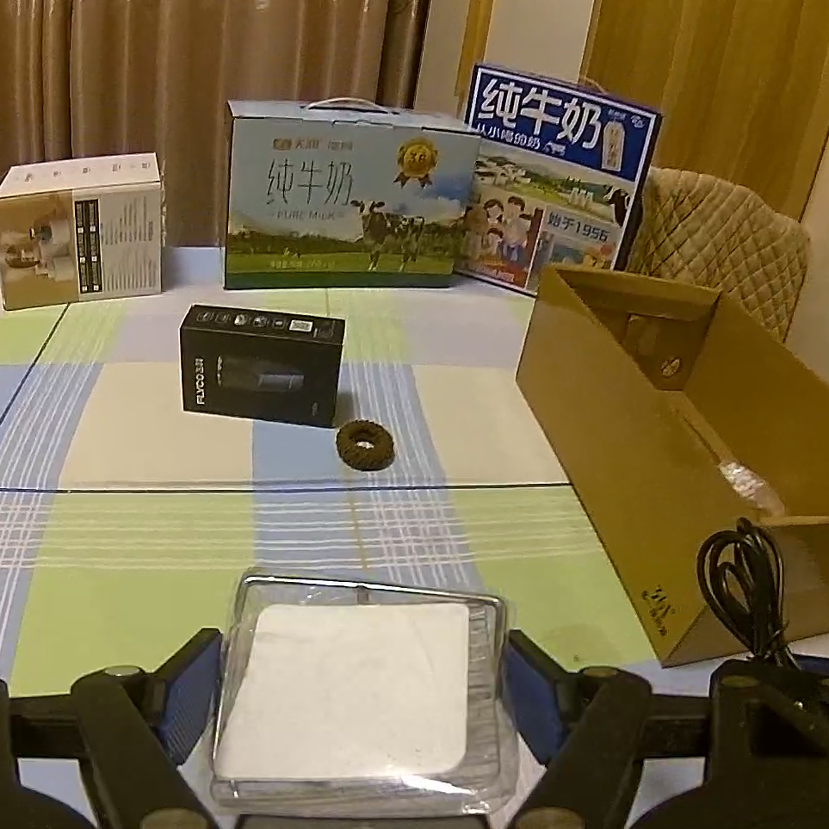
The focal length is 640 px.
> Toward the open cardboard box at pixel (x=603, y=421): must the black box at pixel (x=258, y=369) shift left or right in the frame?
Right
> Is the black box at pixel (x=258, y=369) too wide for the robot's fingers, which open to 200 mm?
Nope
